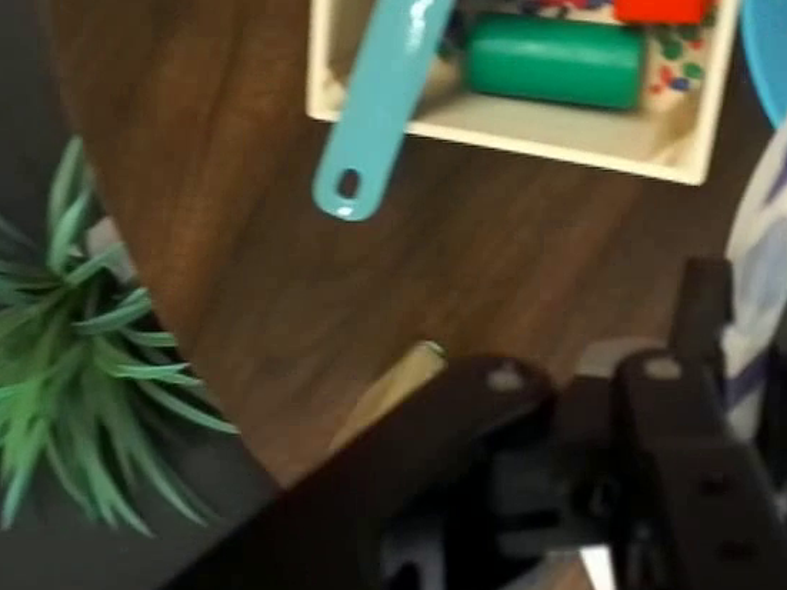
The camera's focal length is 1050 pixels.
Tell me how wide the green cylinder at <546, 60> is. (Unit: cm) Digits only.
2.8
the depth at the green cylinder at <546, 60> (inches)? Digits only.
14.3
